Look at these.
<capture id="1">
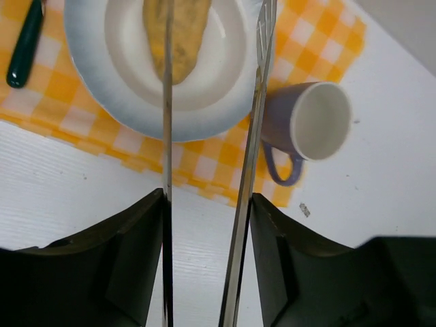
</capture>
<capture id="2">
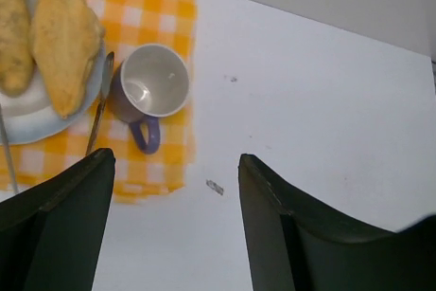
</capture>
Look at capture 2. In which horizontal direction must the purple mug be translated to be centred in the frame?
right
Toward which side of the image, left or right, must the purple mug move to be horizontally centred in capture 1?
left
